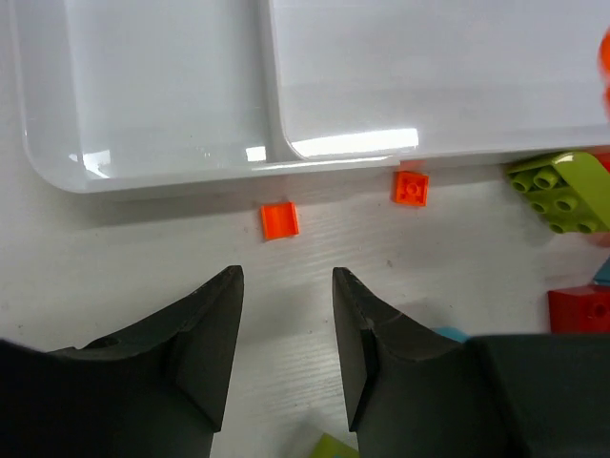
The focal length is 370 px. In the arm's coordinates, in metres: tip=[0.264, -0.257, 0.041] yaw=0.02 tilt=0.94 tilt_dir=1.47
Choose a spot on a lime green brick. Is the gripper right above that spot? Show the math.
Lime green brick: at (566, 185)
Going straight down, the gripper lands at: (284, 270)
Error right in the picture: about 0.133 m
Error up in the picture: about 0.039 m
Picture right, in the arm's axes = (cos(yaw), sin(yaw)) = (cos(0.02), sin(0.02)) = (1.000, 0.020)
Picture up, in the arm's axes = (-sin(yaw), cos(yaw)) = (-0.020, 1.000)
Move = error right * picture right + error up * picture up = 0.133 * (1.000, 0.020) + 0.039 * (-0.020, 1.000) = (0.132, 0.042) m
Target = tip + move = (0.264, -0.257) + (0.132, 0.042) = (0.396, -0.215) m
Distance to move = sqrt(0.132^2 + 0.042^2) = 0.139 m
Lined up (within 0.02 m)? 0.139 >= 0.02, so no
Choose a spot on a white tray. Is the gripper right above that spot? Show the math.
White tray: at (145, 93)
Going straight down, the gripper lands at: (284, 270)
Error right in the picture: about -0.064 m
Error up in the picture: about 0.081 m
Picture right, in the arm's axes = (cos(yaw), sin(yaw)) = (cos(0.02), sin(0.02)) = (1.000, 0.020)
Picture up, in the arm's axes = (-sin(yaw), cos(yaw)) = (-0.020, 1.000)
Move = error right * picture right + error up * picture up = -0.064 * (1.000, 0.020) + 0.081 * (-0.020, 1.000) = (-0.066, 0.080) m
Target = tip + move = (0.264, -0.257) + (-0.066, 0.080) = (0.198, -0.177) m
Distance to move = sqrt((-0.066)^2 + 0.080^2) = 0.104 m
Lined up (within 0.02 m)? 0.104 >= 0.02, so no
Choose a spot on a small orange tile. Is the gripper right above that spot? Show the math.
Small orange tile: at (280, 223)
Going straight down, the gripper lands at: (284, 270)
Error right in the picture: about -0.003 m
Error up in the picture: about 0.022 m
Picture right, in the arm's axes = (cos(yaw), sin(yaw)) = (cos(0.02), sin(0.02)) = (1.000, 0.020)
Picture up, in the arm's axes = (-sin(yaw), cos(yaw)) = (-0.020, 1.000)
Move = error right * picture right + error up * picture up = -0.003 * (1.000, 0.020) + 0.022 * (-0.020, 1.000) = (-0.003, 0.022) m
Target = tip + move = (0.264, -0.257) + (-0.003, 0.022) = (0.261, -0.235) m
Distance to move = sqrt((-0.003)^2 + 0.022^2) = 0.022 m
Lined up (within 0.02 m)? 0.022 >= 0.02, so no
